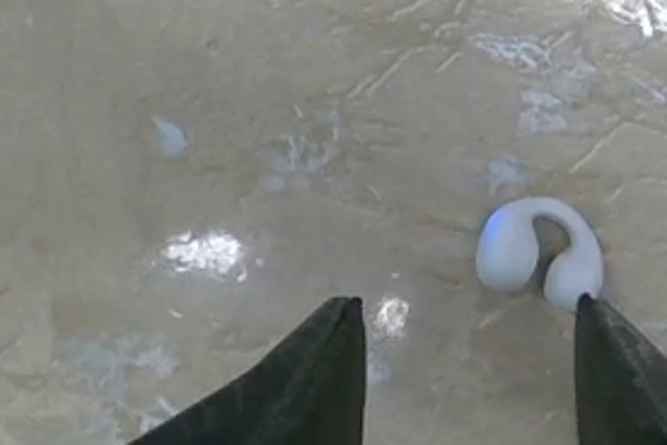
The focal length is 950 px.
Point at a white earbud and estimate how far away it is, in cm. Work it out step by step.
Position in the image: (511, 245)
Endpoints: (484, 232), (603, 266)
Size in the image = sqrt((603 - 484)**2 + (266 - 232)**2) = 124 px
Physical size ~ 2.6 cm
Distance from the camera = focal length * physical size / size in the image = 950 * 2.6 / 124 = 19.9 cm
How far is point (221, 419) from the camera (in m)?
0.094
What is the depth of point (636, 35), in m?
0.207
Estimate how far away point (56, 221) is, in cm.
22.0
